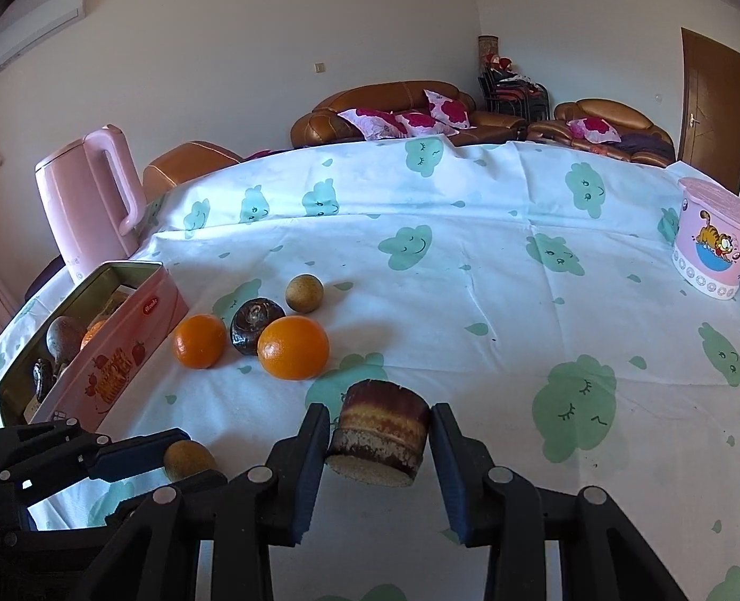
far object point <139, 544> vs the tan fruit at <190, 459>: tan fruit at <190, 459>
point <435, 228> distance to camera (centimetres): 28.9
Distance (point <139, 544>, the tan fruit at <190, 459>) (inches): 3.4
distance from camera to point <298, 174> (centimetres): 36.1
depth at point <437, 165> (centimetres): 31.5
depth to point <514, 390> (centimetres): 14.8
